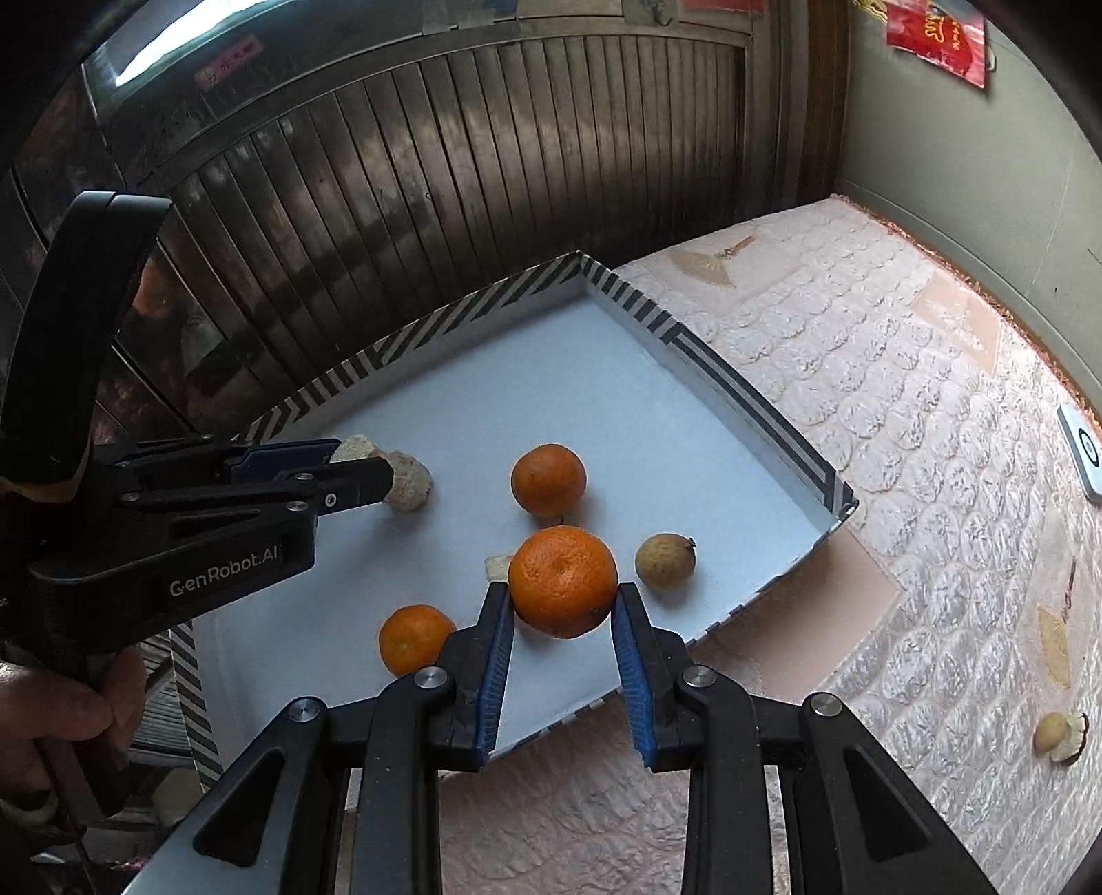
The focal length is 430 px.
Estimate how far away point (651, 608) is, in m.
0.169
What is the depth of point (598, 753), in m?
0.144
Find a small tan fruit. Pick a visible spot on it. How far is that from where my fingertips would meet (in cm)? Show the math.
Where the fingertips would meet: pixel (557, 605), depth ~ 12.9 cm
Small tan fruit: pixel (663, 560), depth ~ 15.7 cm
Ahead = object depth - fingertip depth = 15.7 - 12.9 = 2.8 cm
Right of the fingertips ~ 4.1 cm
Down from the fingertips ~ -0.9 cm
Straight-line distance = sqrt(ahead**2 + right**2 + down**2) = sqrt(2.8**2 + 4.1**2 + (-0.9)**2) = 5.0 cm
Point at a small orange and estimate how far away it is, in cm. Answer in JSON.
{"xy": [411, 638], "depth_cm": 15.1}
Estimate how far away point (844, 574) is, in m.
0.162
